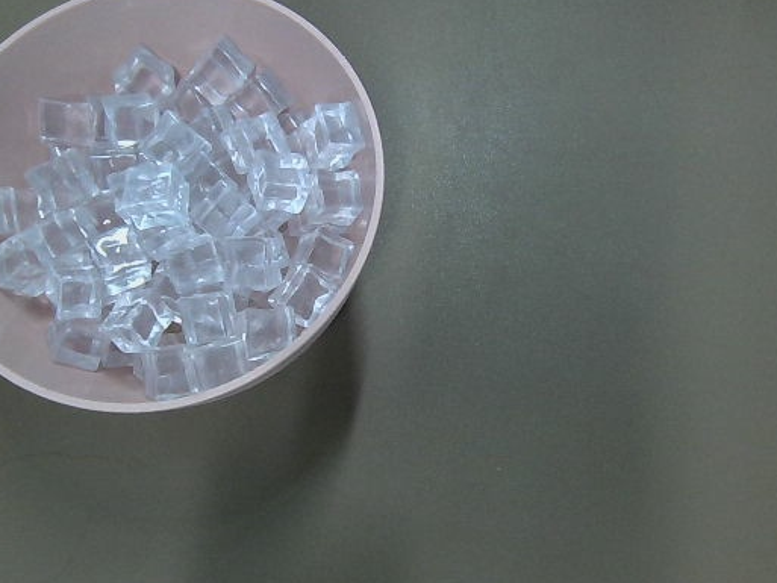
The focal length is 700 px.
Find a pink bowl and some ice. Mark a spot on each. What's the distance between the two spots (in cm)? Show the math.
Pink bowl: pixel (65, 53), depth ≈ 33.6 cm
Ice: pixel (146, 73), depth ≈ 35.1 cm
Offset across the image ≈ 3.4 cm
Depth offset = 35.1 - 33.6 = 1.5 cm
Total distance = sqrt(offset across the image^2 + depth offset^2) = sqrt(3.4^2 + 1.5^2) = 3.7 cm
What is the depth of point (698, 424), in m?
0.36
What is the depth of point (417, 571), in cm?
34.6
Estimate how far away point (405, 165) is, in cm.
39.9
